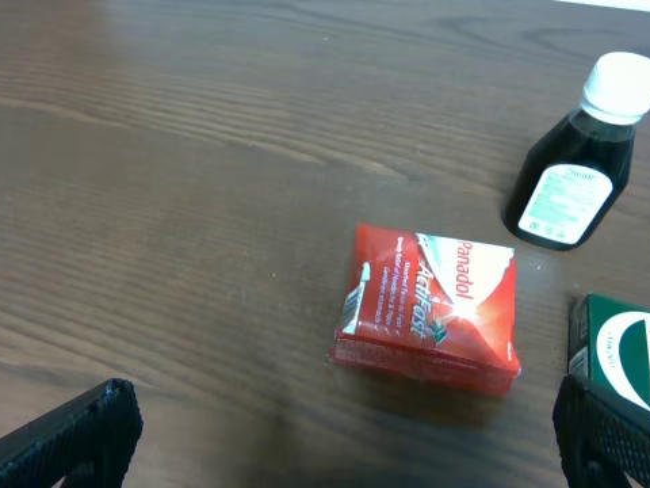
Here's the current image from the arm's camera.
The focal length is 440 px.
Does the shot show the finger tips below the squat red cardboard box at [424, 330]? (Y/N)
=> Y.
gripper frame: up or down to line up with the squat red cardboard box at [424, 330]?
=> Down.
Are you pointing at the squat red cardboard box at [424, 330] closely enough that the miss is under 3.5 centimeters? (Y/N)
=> N.
